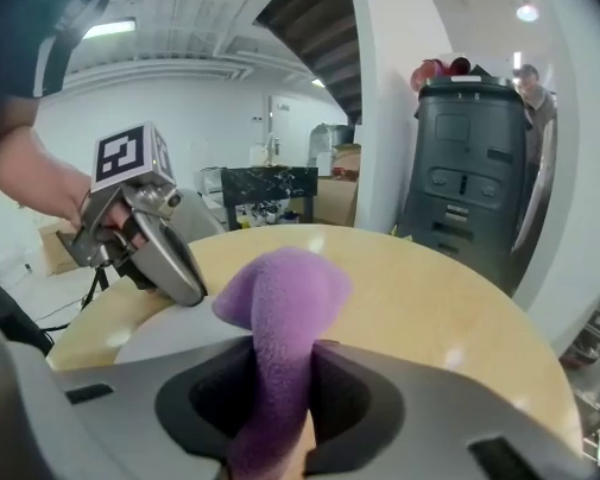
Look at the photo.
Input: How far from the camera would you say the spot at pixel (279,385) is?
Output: 7.8 cm.
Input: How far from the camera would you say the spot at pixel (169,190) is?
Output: 17.1 cm.
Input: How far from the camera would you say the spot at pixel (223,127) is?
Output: 258.2 cm.
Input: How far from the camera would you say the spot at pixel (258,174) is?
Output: 68.3 cm.
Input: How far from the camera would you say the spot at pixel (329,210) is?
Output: 102.7 cm.
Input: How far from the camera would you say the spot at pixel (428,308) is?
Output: 17.0 cm.
